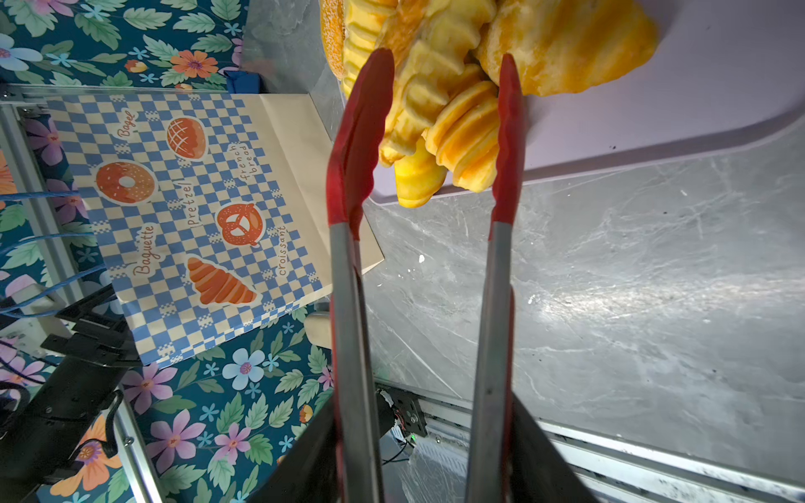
[INFO] jaw alignment to the ridged roll at (463, 130): 3 cm right / 6 cm up
[INFO] the ridged roll at (463, 130) ahead of fingertips along the approach axis: 15 cm
